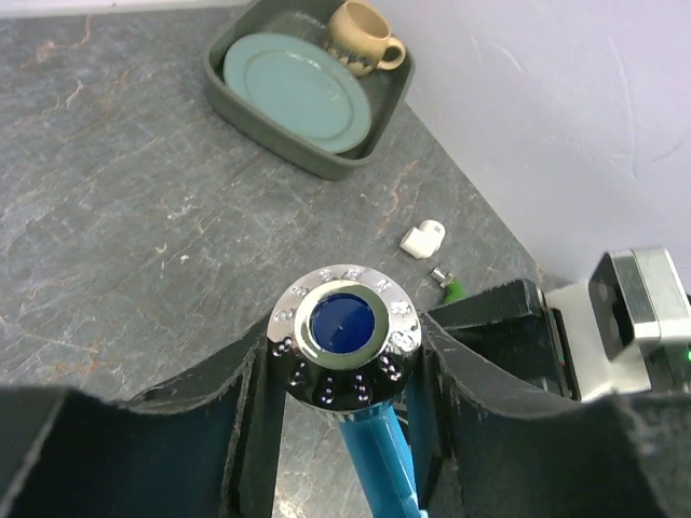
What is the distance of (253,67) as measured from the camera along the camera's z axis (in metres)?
0.581

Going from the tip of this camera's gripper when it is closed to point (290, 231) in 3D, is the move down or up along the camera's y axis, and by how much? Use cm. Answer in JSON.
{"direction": "up", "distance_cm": 5.4}

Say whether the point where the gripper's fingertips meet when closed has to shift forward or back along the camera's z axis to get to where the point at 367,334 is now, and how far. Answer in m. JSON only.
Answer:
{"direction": "back", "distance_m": 0.036}

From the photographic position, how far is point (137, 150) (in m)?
0.477

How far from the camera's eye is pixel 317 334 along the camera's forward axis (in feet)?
0.369

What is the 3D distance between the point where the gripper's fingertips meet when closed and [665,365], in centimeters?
13.4

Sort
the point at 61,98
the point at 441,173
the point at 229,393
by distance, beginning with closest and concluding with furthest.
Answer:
the point at 229,393, the point at 61,98, the point at 441,173

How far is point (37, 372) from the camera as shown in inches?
13.61

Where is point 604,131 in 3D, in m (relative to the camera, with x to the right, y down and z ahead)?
(0.374, -0.192, 0.621)

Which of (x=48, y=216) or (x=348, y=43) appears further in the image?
(x=348, y=43)

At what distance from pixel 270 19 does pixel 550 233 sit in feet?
1.921

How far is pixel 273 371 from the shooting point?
101 millimetres

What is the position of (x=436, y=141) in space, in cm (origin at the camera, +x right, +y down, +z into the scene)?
(15.1, -21.1, 75.3)

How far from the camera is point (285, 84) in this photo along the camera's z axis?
0.602 metres

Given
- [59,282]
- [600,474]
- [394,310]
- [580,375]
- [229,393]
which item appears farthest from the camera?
[59,282]

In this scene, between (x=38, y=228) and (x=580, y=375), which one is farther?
(x=38, y=228)

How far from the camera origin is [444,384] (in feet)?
0.269

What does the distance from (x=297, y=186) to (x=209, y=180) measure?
113 millimetres

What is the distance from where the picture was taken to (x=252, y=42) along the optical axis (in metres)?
0.595

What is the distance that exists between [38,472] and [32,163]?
1.634 ft

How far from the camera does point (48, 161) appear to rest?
426mm

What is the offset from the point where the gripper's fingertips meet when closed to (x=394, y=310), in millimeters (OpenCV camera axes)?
(13, -6, -40)

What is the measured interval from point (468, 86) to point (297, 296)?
2.333 feet

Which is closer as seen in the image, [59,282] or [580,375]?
[580,375]

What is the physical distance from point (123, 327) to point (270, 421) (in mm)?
414

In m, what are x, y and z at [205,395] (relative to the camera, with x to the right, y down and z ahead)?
(-0.026, 0.024, 0.074)

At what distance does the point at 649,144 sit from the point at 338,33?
0.480m
